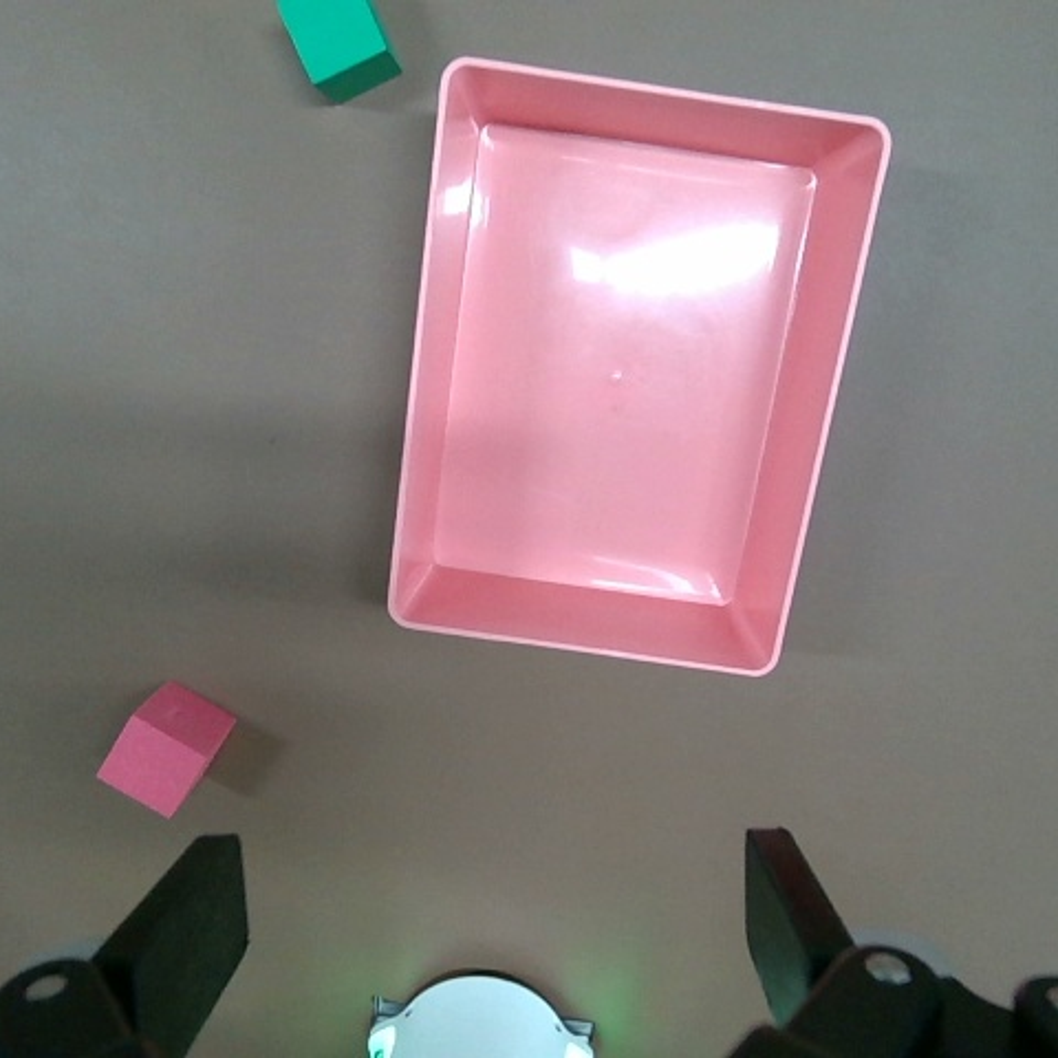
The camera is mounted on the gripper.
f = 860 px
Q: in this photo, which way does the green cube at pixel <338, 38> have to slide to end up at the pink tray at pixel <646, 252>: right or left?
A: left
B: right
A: B: right
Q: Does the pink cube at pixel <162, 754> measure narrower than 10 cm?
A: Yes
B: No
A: A: Yes
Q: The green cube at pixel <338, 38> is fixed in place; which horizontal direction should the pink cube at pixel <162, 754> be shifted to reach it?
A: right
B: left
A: A: right
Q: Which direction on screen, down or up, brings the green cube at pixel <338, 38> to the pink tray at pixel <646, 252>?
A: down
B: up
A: A: down
